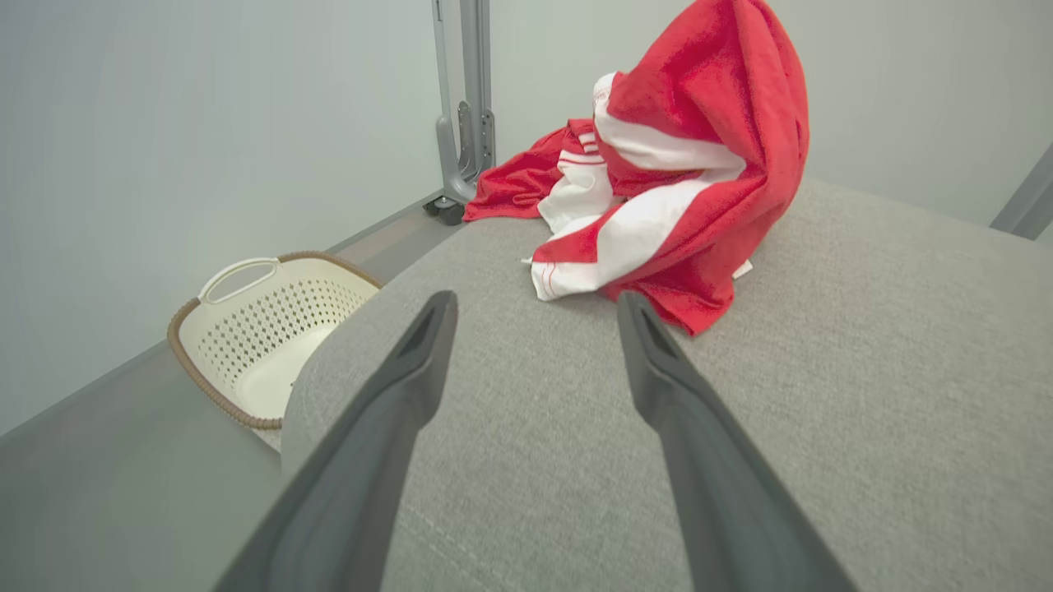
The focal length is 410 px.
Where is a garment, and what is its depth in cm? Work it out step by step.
Position in the image: (660, 169)
Edges: (538, 297), (803, 81)
Size in the image = sqrt((803 - 538)^2 + (297 - 81)^2) = 342 px
Physical size: about 18.6 cm
Distance from the camera = focal length * physical size / size in the image = 410 * 18.6 / 342 = 22.3 cm
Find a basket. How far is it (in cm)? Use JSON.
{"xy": [247, 335], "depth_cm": 58.1}
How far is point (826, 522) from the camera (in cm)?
16.1
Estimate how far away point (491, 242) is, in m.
0.312
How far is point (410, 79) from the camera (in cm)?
73.0
